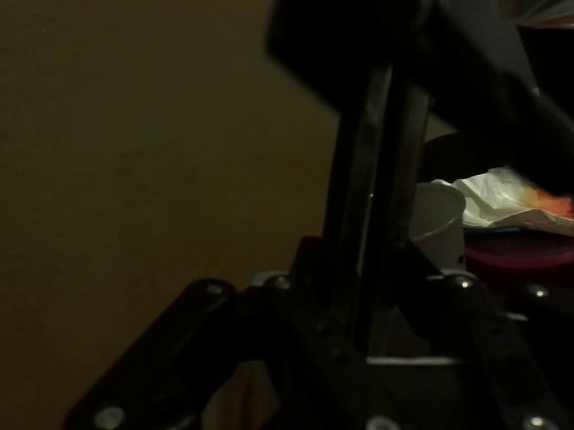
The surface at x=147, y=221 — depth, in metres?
0.307
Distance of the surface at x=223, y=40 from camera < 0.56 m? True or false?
True
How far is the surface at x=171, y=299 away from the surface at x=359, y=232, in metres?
0.216
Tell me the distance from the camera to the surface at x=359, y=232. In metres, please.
0.148
